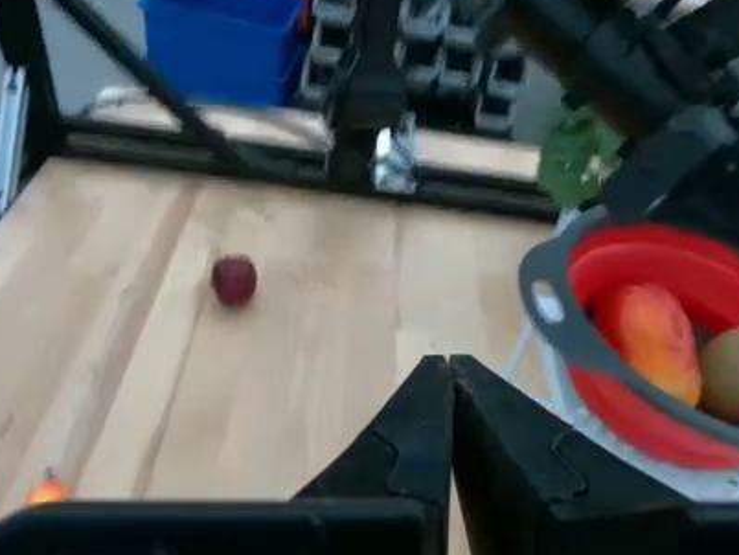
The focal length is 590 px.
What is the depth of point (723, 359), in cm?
36.7
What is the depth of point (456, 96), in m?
2.337
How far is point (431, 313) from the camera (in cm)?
61.5
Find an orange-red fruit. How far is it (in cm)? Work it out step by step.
Pixel: (653, 342)
Endpoints: (619, 291), (701, 392)
Size in the image = √((701 − 619)² + (392 − 291)²) = 130 px
Actual size ≈ 7.9 cm
Distance = focal length × actual size / size in the image = 590 × 7.9 / 130 = 35.9 cm
